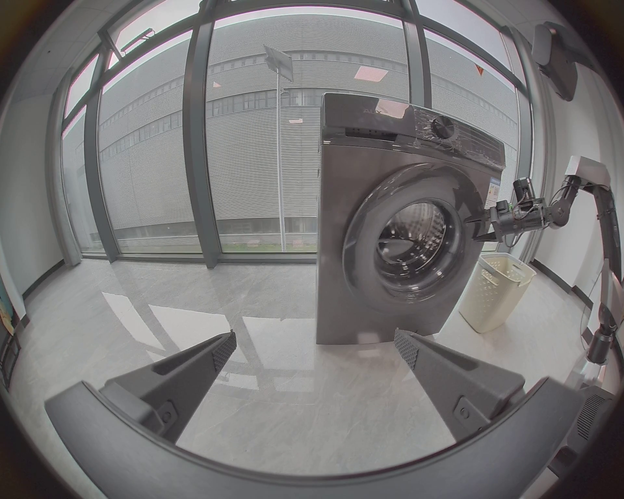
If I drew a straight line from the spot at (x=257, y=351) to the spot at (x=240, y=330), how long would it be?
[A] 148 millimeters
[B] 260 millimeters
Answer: A
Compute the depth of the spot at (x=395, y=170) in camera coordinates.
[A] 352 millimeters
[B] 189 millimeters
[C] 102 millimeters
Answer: A
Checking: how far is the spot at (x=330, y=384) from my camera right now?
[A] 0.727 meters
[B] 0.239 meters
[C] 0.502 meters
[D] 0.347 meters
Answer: C
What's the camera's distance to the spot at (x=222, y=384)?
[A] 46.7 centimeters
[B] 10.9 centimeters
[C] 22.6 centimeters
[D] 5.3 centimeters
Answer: A
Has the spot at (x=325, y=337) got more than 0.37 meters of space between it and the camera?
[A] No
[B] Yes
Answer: B
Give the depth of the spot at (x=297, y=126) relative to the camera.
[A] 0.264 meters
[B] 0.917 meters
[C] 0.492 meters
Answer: B
